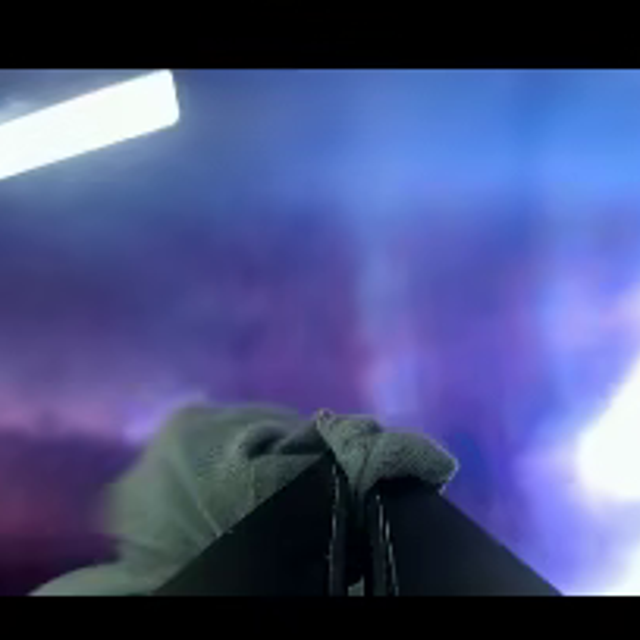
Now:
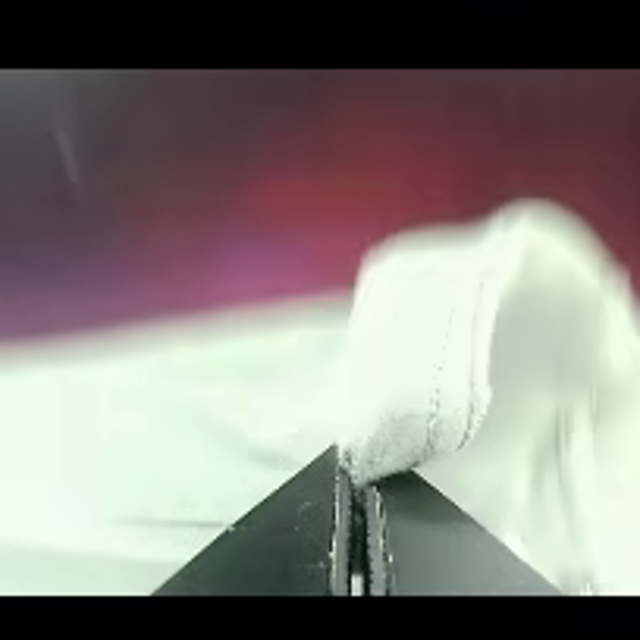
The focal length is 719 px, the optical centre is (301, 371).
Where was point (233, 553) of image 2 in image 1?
on the gripper
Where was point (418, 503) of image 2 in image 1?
on the gripper
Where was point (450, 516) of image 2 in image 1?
on the gripper
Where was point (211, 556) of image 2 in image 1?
on the gripper
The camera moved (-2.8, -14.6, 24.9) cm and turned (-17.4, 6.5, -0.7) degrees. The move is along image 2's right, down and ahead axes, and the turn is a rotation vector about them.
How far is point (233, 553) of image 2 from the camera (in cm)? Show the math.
Match in image 1: it moves with the camera, so can't triangulate
Depth by eye ≈ 11.4 cm
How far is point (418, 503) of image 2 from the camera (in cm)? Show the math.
Match in image 1: it moves with the camera, so can't triangulate
Depth by eye ≈ 13.5 cm
